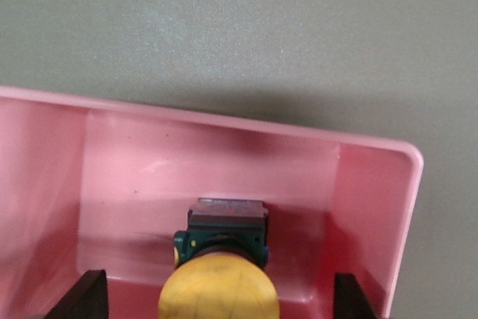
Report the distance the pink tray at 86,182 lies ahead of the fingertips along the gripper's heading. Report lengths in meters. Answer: 0.03 m
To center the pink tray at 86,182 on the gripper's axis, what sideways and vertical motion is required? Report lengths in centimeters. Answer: left 7 cm / up 4 cm
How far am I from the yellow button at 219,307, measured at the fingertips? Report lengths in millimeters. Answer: 46 mm
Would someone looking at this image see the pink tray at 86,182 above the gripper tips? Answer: yes
